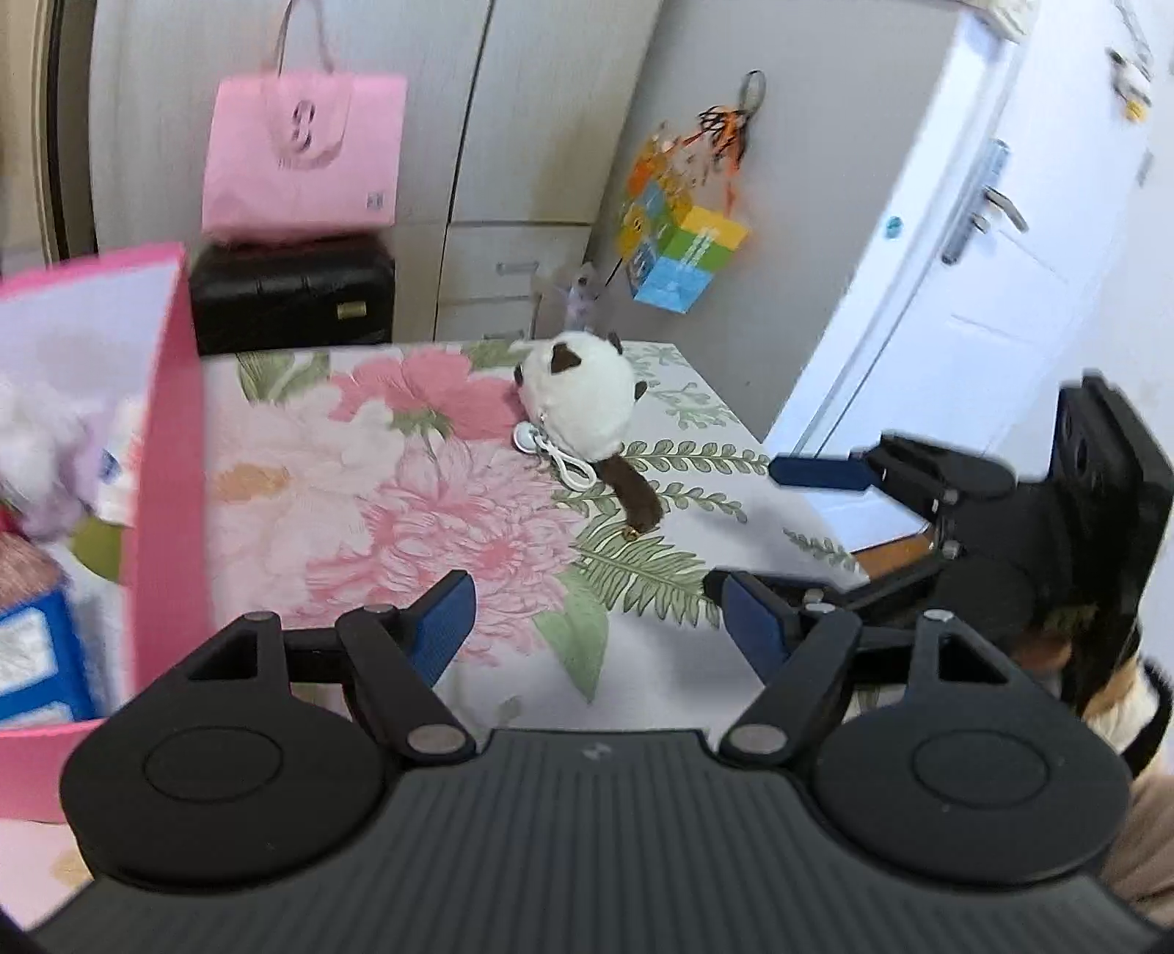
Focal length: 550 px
Q: Nudging the pink storage box near column 132, row 329 so it sits further from the image's vertical centre line means moving it which way, right or left?
A: Left.
Q: Which direction, right or left, would you tug the pink storage box near column 132, row 329 to get it farther from the middle of the image?
A: Left.
